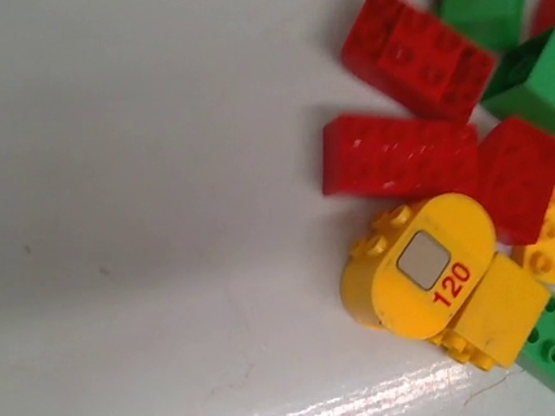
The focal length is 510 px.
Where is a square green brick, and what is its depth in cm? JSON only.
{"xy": [553, 82], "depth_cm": 21.2}
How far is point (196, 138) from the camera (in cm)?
21.0
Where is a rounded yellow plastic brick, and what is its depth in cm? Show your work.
Pixel: (425, 255)
Edge pixels: (369, 326), (466, 196)
Size in pixels = √((466 − 369)² + (326 − 196)²) = 162 px
True size ≈ 6.5 cm
Distance = focal length × true size / size in pixels = 510 × 6.5 / 162 = 20.5 cm
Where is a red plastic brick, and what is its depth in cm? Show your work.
Pixel: (376, 156)
Edge pixels: (324, 153), (477, 161)
Size in pixels = √((477 − 324)² + (161 − 153)²) = 153 px
True size ≈ 6.6 cm
Distance = focal length × true size / size in pixels = 510 × 6.6 / 153 = 22.0 cm
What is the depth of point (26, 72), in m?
0.20
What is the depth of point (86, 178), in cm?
20.1
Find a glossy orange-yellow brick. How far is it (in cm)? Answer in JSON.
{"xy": [553, 258], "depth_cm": 23.7}
